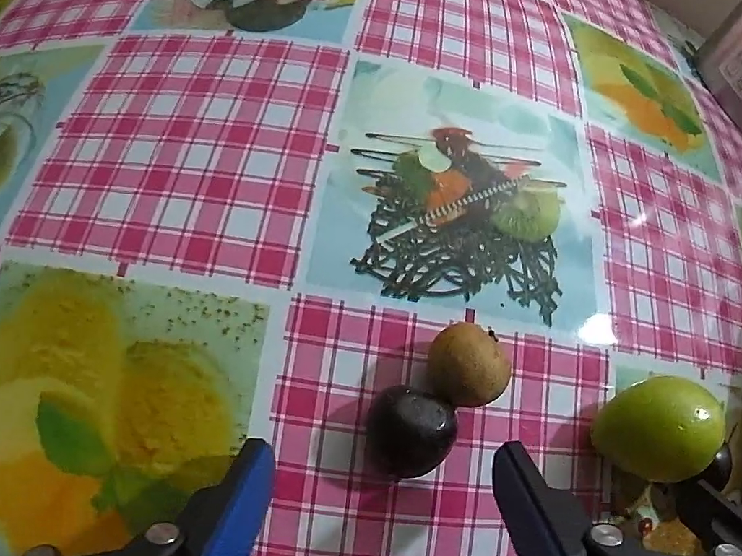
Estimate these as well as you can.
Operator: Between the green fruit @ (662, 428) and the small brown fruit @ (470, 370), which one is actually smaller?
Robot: the small brown fruit
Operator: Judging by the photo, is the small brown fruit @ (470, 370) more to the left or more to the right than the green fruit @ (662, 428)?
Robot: left
